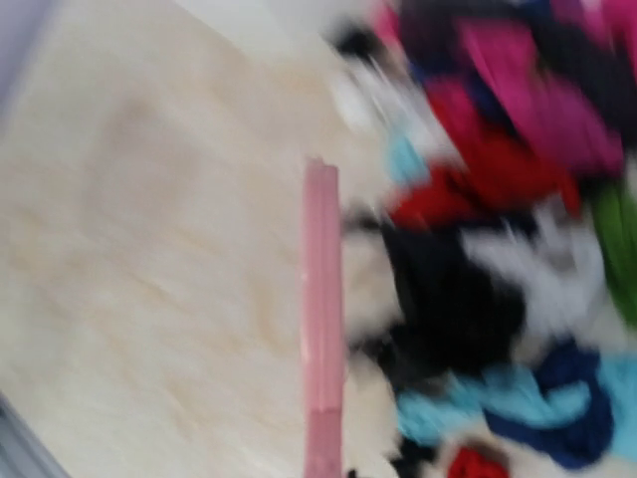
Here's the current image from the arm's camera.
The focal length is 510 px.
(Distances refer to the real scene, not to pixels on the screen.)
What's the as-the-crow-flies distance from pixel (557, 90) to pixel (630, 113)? 40 millimeters
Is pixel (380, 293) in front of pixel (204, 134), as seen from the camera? Yes
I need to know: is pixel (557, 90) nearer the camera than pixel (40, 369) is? Yes
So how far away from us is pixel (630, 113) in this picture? The depth is 227 millimeters.
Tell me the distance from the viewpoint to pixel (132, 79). About 513 millimeters from the camera.
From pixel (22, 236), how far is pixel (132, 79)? approx 224 millimeters
